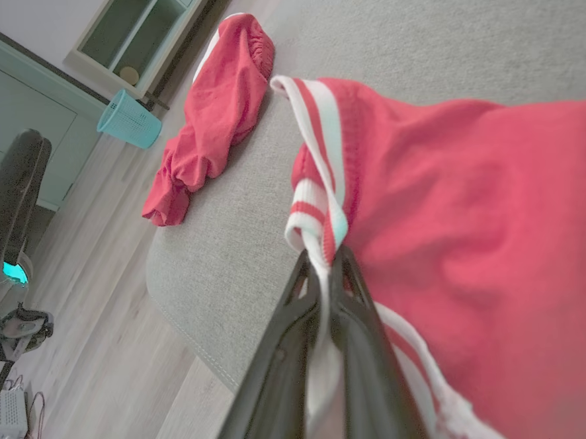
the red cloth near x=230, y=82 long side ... 23.6 cm
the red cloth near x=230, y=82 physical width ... 6.3 cm
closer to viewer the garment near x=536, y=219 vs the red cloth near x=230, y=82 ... The garment
